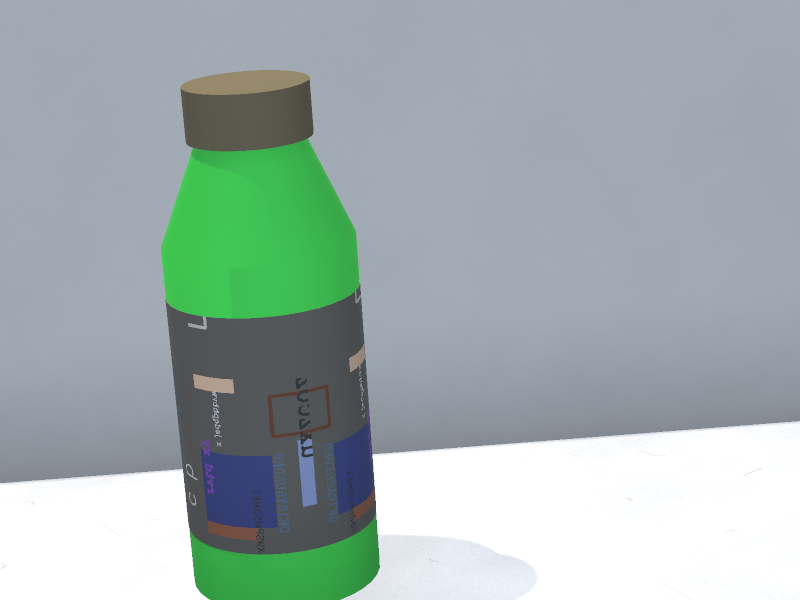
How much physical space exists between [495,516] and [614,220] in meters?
0.10

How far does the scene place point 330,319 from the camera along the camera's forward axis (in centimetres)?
44.8

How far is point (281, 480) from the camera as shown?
1.484 feet

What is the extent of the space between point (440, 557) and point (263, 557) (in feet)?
0.17

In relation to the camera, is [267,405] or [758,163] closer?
[267,405]

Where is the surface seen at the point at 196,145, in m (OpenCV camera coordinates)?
(-0.047, -0.035, 0.443)

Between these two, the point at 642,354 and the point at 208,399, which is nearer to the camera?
the point at 208,399

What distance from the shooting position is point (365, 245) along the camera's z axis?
0.55 m

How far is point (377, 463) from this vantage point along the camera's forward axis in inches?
21.64

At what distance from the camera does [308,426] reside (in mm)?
450

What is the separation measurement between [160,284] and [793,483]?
0.18m

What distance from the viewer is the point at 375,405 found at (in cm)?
56.4

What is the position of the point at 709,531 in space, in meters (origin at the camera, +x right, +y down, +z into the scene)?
(0.079, 0.059, 0.491)

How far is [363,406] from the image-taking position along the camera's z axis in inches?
18.28

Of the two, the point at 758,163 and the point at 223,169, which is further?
the point at 758,163

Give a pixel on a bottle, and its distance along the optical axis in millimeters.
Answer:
(268, 350), 443 millimeters

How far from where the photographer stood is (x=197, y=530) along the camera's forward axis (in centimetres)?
46.8

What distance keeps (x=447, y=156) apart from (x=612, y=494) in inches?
4.16
